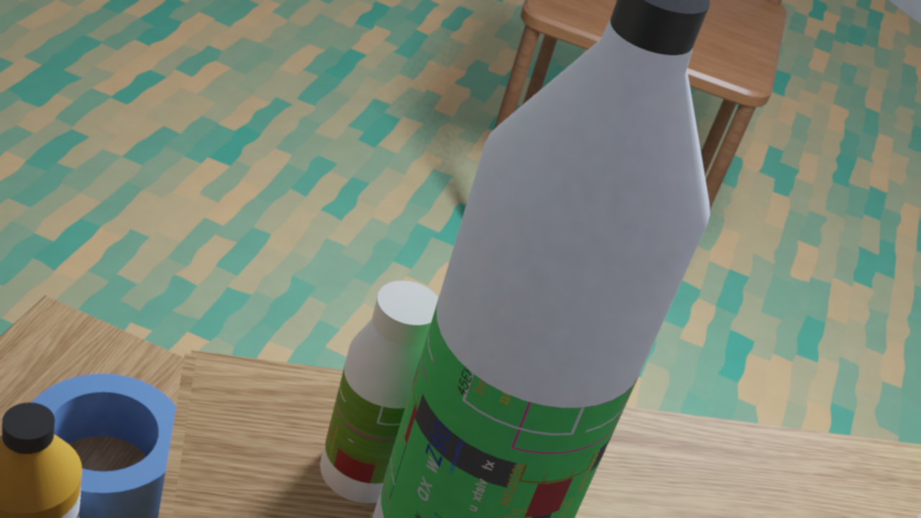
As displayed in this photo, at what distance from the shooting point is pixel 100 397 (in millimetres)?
920

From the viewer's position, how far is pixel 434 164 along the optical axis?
2.494 meters

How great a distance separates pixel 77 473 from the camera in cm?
78.0

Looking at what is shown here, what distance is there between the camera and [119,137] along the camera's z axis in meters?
2.317

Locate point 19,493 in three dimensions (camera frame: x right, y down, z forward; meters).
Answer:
(-0.264, 0.141, 0.750)

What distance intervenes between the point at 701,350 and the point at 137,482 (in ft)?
4.992

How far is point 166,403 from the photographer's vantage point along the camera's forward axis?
0.923 m

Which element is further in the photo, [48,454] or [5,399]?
[5,399]

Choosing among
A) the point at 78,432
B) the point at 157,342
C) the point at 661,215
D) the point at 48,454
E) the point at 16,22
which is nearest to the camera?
the point at 661,215

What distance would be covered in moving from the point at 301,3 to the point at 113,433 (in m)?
2.061

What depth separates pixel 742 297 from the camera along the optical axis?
239.2 centimetres

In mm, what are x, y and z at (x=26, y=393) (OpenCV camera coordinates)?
(-333, 104, 961)

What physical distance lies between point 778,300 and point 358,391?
1.946 m

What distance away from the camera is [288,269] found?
7.019ft

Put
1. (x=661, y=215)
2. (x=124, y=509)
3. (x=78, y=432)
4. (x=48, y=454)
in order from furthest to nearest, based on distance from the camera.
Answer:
(x=78, y=432), (x=124, y=509), (x=48, y=454), (x=661, y=215)

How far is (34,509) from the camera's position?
2.474ft

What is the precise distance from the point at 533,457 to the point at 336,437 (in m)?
0.142

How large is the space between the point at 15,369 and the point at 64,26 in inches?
68.78

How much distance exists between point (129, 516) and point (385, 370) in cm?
38.3

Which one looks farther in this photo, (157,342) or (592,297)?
(157,342)

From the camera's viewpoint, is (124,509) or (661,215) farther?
(124,509)

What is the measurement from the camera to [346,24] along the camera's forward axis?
2852 millimetres

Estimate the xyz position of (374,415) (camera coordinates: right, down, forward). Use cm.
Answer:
(-4.0, 7.3, 58.5)
